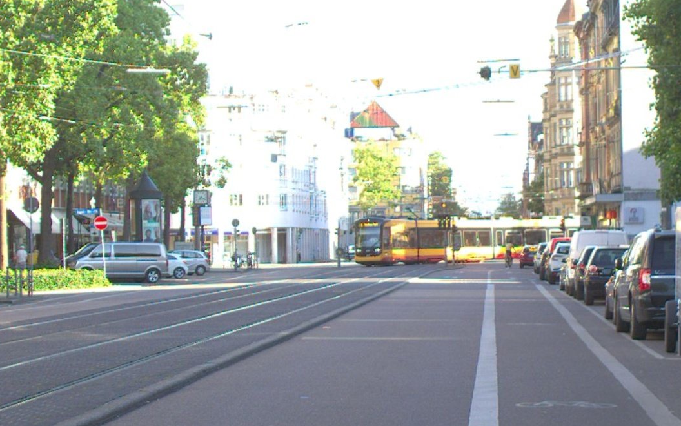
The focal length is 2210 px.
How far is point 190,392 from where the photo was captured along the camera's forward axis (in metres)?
21.4

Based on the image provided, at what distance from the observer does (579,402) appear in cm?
2029

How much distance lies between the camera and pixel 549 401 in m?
20.2

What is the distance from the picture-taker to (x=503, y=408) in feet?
63.6

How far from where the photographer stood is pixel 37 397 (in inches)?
802

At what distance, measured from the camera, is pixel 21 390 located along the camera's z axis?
2129 centimetres
